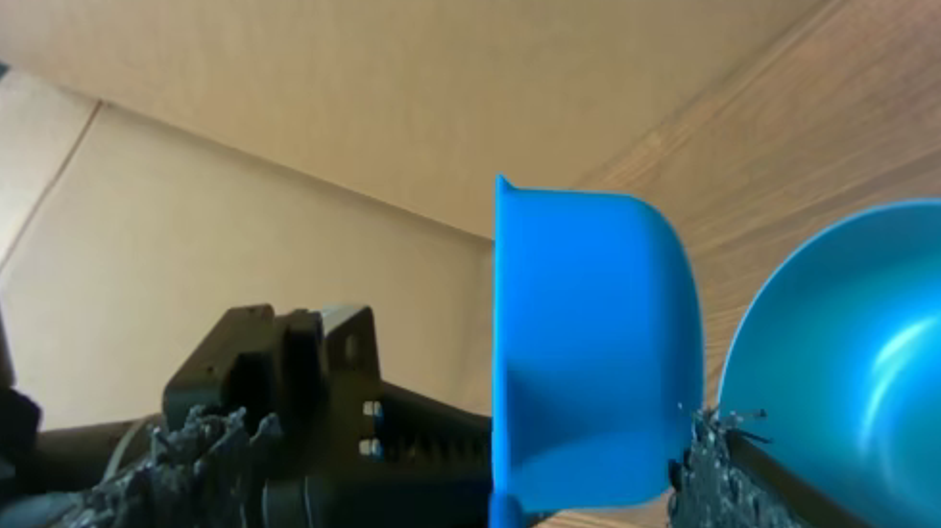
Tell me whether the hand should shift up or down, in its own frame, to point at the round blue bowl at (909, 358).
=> Shift down.
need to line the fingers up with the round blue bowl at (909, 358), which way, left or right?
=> The round blue bowl at (909, 358)? right.
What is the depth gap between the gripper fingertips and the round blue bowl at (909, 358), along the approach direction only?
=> 15.1 cm more.
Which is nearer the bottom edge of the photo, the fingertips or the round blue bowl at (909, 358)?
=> The fingertips are closer to the bottom edge than the round blue bowl at (909, 358).
